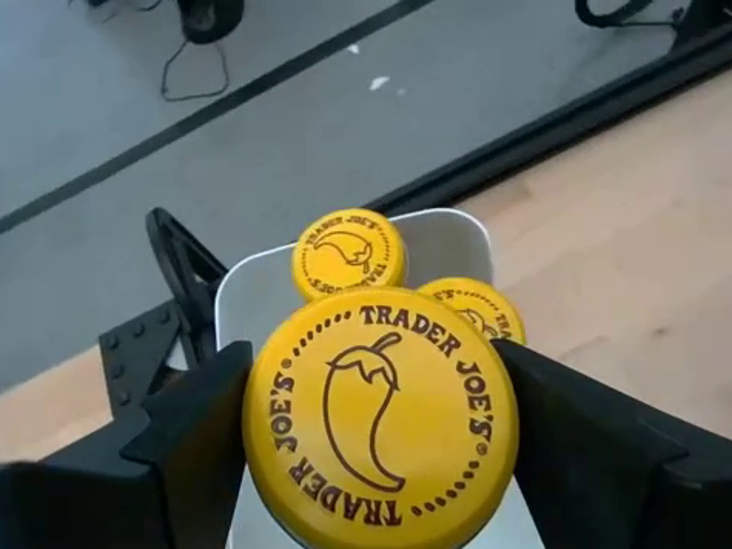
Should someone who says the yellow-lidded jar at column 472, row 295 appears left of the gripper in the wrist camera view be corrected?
Yes
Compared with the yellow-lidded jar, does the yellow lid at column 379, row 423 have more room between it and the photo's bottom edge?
No
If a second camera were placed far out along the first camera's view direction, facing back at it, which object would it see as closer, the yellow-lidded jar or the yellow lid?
The yellow-lidded jar
